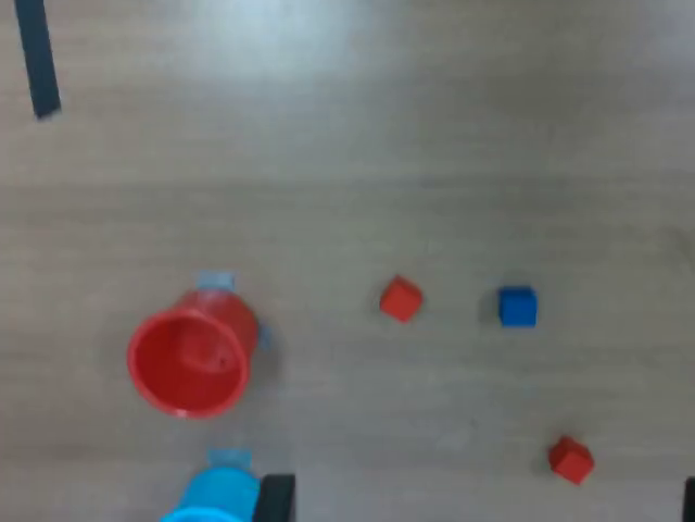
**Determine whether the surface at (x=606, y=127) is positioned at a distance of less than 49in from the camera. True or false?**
true

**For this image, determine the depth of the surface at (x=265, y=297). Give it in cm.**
57.2cm

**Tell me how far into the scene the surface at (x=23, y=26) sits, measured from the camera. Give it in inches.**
20.4in

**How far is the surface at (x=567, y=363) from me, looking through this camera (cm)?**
56.7cm

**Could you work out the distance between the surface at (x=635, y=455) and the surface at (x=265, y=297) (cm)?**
35.2cm

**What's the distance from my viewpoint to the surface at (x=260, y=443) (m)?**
0.617m

